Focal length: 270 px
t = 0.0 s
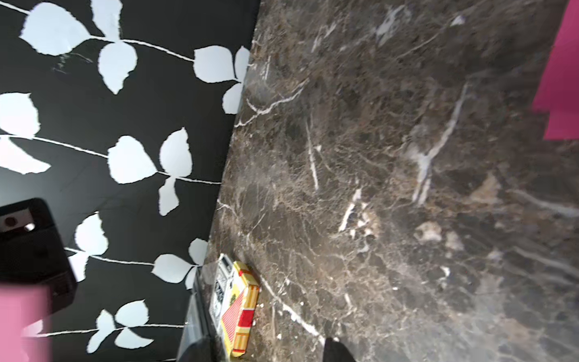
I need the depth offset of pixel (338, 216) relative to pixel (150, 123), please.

Approx. -13 inches

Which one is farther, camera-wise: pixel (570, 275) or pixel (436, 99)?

Pixel (436, 99)

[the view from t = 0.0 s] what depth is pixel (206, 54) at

Approx. 23 inches

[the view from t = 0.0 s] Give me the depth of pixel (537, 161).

Approx. 5 inches

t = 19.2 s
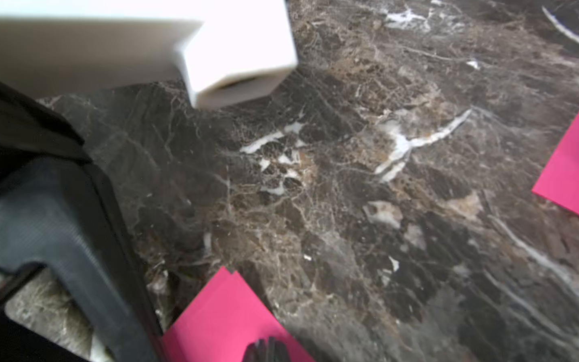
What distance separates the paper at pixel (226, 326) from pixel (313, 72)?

Approx. 6 inches

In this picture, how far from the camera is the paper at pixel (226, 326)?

Approx. 4 inches

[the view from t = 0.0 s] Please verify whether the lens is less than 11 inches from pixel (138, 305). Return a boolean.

False

